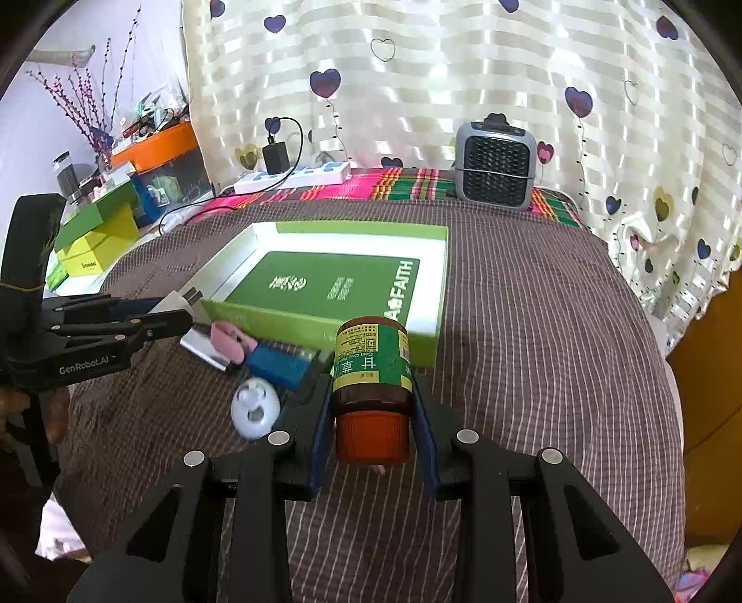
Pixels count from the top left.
To fit around the jar, the fingers should spread 1.2 in.
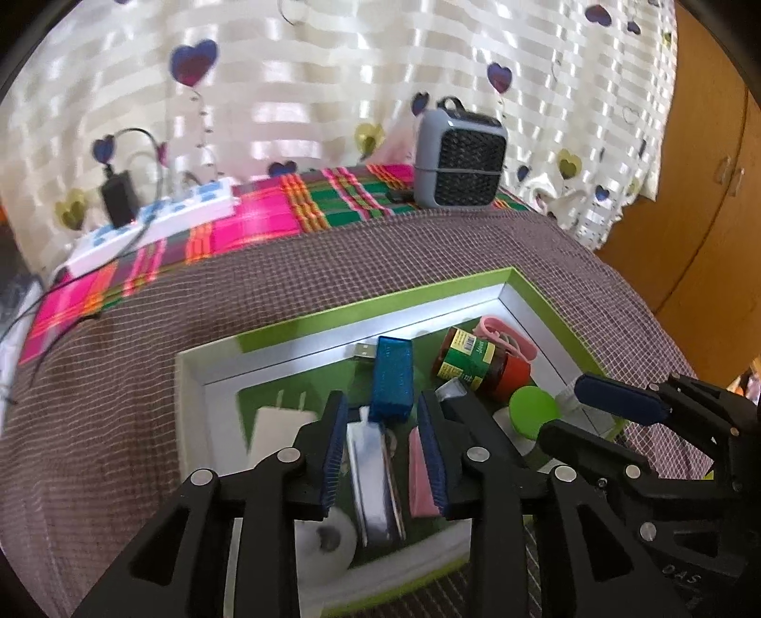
To fit around the blue block at (x=392, y=400), the fingers should spread 0.8 in.
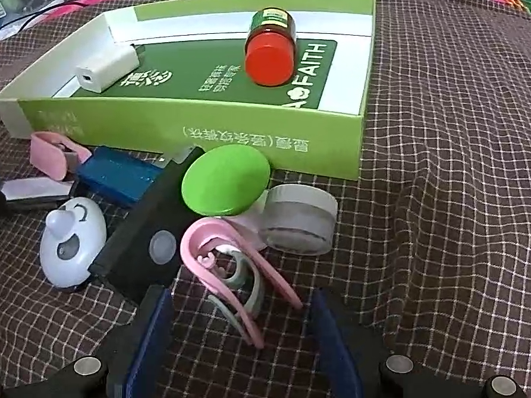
To fit around the green round lid, the fingers should spread 1.3 in.
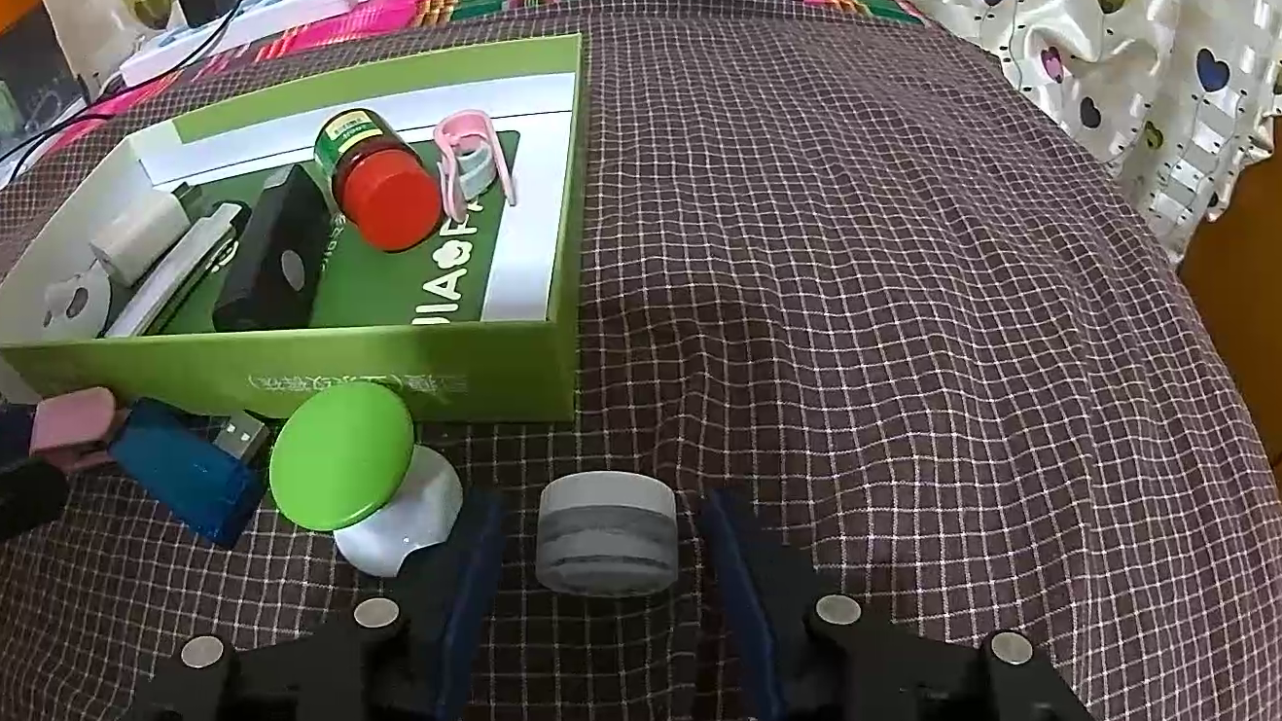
To fit around the round white gadget at (x=605, y=525), the fingers should spread 1.0 in.
